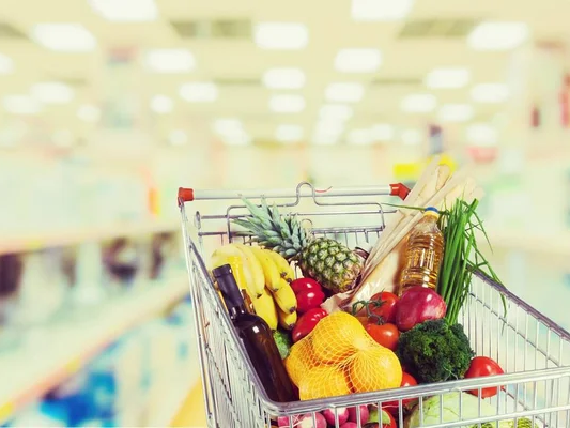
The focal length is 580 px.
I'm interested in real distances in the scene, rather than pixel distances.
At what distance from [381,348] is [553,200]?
126 inches

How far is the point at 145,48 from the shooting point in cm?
584

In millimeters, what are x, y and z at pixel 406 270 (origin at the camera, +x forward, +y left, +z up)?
(1267, -268, -124)

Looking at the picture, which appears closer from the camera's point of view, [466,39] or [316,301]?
[316,301]

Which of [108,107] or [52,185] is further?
[108,107]

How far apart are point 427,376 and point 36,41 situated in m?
5.68

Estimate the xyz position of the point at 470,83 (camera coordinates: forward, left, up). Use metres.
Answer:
(7.65, -2.46, 1.73)

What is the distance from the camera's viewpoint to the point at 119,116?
15.0ft

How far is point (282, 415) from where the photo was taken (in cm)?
70

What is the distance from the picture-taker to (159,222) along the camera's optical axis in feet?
11.5

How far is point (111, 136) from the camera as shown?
4.36 metres

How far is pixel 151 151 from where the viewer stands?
5.03m

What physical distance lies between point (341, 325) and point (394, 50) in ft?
18.3

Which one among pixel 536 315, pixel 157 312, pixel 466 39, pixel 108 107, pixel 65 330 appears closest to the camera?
pixel 536 315

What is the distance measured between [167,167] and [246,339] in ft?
39.0

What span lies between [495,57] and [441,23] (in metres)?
1.45

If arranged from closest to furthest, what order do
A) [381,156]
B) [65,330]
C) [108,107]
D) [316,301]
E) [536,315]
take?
[536,315] → [316,301] → [65,330] → [108,107] → [381,156]

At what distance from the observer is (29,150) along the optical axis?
6.65m

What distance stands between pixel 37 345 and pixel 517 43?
5.37 metres

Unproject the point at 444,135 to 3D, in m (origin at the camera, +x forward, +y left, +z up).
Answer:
(9.41, -2.60, 1.28)

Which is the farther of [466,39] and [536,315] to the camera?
[466,39]

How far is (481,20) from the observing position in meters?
5.16

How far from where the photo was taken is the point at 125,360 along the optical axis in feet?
8.95
